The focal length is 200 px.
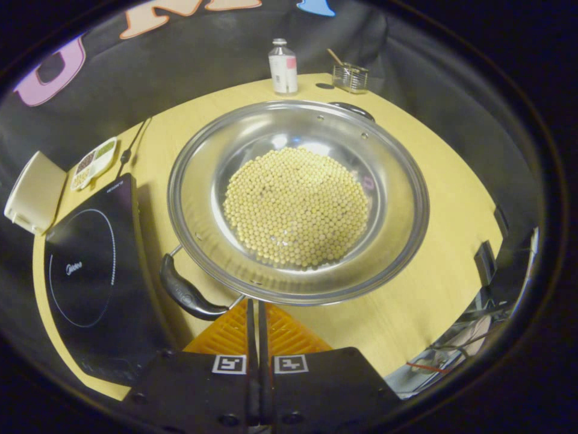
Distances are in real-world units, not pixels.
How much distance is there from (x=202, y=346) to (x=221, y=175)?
21.4cm

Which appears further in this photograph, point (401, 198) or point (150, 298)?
point (401, 198)

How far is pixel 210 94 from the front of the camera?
1.377 feet

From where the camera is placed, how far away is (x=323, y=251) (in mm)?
201

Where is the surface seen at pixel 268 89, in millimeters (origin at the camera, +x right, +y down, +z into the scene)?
(-35, -400, 422)

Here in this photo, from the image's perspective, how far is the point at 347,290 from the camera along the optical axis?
0.14 m

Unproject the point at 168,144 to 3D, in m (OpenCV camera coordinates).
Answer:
(-0.236, -0.171, 0.310)

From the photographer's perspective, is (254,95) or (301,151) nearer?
(301,151)

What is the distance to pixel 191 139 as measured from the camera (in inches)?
7.76

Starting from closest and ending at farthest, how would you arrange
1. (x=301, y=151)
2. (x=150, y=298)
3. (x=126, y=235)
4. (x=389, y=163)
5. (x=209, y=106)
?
1. (x=150, y=298)
2. (x=126, y=235)
3. (x=389, y=163)
4. (x=301, y=151)
5. (x=209, y=106)

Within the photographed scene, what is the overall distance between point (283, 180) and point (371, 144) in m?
0.13

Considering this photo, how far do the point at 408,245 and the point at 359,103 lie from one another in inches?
17.20

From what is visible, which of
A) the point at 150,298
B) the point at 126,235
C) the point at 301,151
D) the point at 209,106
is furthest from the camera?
the point at 209,106

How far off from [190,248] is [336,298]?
12.8 cm

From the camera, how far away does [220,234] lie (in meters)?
0.20

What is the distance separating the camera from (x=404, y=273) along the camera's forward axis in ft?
0.66

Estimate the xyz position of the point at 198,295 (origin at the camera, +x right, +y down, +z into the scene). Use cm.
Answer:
(-7.2, 7.4, 13.3)

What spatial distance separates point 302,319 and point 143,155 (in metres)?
0.43

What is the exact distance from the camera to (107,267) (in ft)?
0.46

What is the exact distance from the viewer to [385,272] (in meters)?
0.15

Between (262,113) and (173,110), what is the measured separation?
0.37m

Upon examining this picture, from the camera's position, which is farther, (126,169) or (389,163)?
(126,169)

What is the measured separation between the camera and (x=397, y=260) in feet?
0.50
